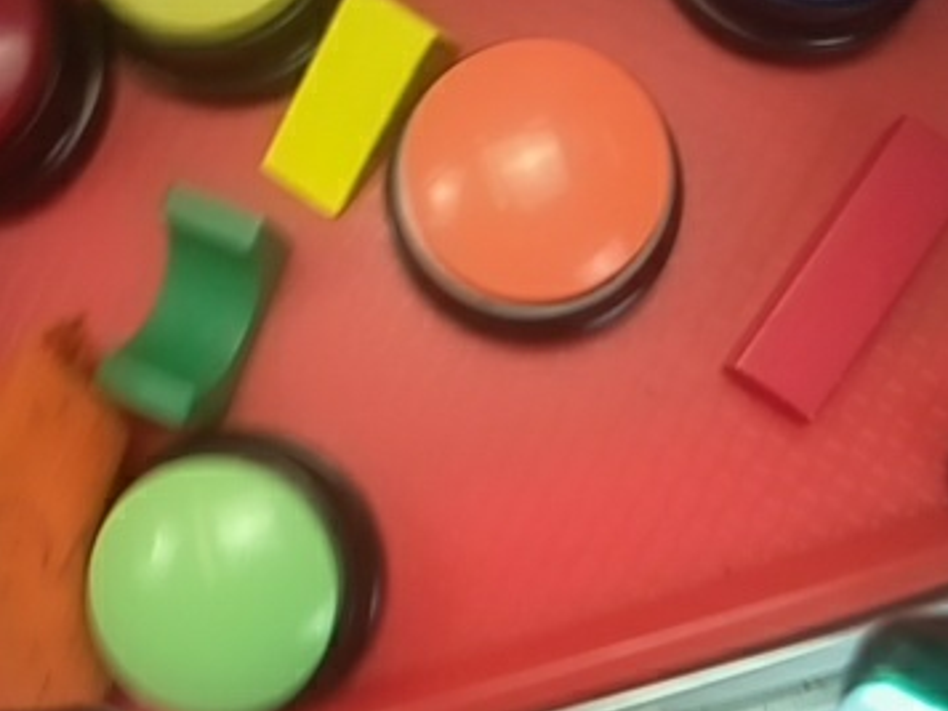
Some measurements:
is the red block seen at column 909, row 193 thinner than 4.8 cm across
Yes
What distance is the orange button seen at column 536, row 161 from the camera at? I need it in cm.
About 23 cm.
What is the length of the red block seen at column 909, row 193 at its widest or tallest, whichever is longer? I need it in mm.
It comes to about 93 mm.
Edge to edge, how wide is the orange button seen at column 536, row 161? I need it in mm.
Just about 75 mm.
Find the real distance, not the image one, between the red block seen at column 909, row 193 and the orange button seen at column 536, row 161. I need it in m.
It comes to 0.11 m.
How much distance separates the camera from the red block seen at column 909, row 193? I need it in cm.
I'd estimate 25 cm.
